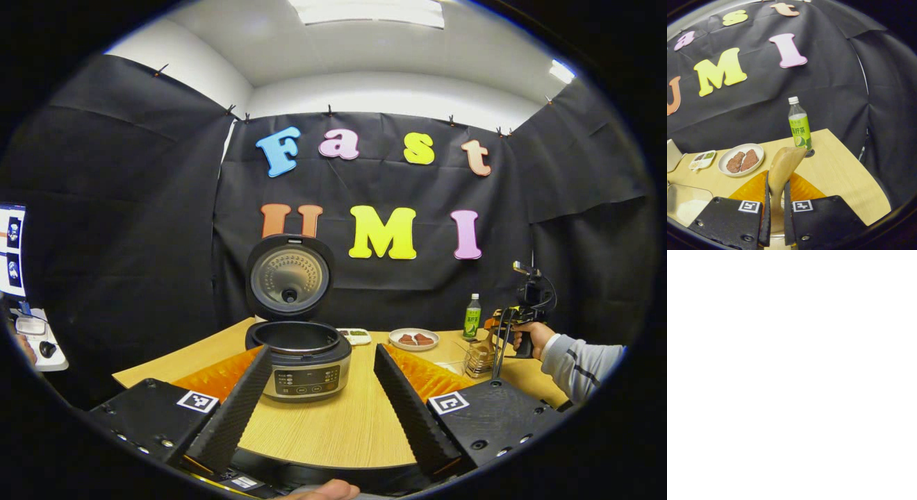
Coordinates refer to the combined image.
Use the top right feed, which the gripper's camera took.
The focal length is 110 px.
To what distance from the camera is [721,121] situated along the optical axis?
0.619 m

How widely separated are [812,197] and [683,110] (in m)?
0.933

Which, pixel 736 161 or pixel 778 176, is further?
pixel 736 161

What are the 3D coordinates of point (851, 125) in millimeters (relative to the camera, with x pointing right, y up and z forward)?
(423, 1, 712)

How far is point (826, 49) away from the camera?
0.531m

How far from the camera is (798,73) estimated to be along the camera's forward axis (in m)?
0.589

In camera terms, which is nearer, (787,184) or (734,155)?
(787,184)

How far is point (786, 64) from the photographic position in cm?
56.2

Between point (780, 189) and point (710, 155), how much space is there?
0.560 meters

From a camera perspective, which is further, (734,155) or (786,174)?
(734,155)

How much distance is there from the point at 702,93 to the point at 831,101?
846 mm

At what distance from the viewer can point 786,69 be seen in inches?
22.64

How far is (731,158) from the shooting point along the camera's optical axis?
42.3 centimetres

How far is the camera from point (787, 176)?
0.103m

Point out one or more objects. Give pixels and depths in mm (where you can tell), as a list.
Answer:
- compartment tray (702, 159): 417 mm
- wooden spoon (783, 166): 102 mm
- white boxy container (667, 155)
- bottle (799, 125): 353 mm
- plate (741, 159): 406 mm

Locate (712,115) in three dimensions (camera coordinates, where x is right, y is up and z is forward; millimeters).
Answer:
(-513, 78, 589)

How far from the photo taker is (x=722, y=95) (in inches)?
22.81

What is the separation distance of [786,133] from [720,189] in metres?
0.535
